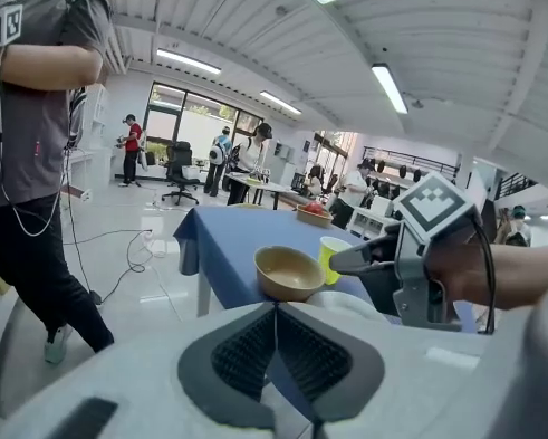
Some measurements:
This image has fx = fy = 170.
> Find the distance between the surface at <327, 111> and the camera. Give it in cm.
I'd say 387.1 cm.
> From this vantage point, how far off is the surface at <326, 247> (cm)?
About 30.3 cm.
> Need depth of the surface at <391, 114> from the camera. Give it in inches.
About 109.7 in from the camera.
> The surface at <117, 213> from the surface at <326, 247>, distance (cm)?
The distance is about 257.0 cm.
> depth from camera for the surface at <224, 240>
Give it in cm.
Roughly 37.9 cm from the viewpoint.
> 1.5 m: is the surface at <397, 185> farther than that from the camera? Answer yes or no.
Yes.
